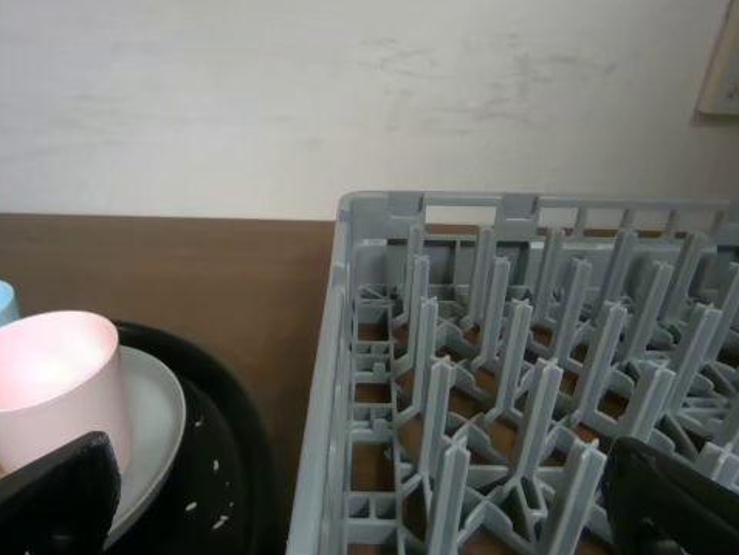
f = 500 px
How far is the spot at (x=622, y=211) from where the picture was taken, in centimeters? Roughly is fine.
46cm

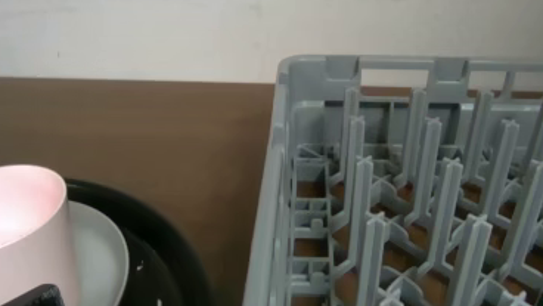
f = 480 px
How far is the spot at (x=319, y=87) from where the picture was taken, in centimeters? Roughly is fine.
43cm

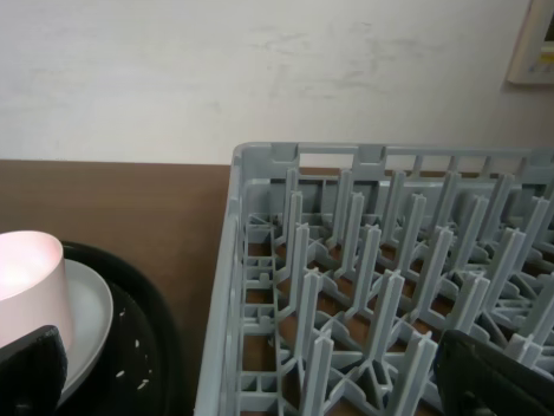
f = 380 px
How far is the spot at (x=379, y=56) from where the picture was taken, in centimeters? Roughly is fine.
56cm

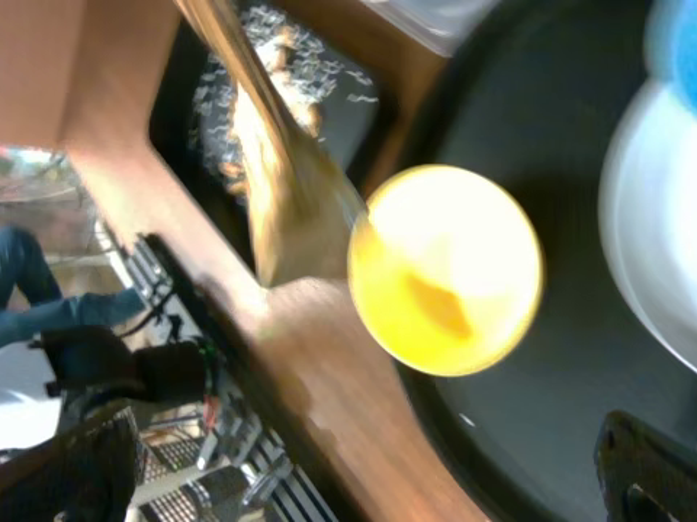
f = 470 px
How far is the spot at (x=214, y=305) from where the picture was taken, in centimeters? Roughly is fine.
51cm

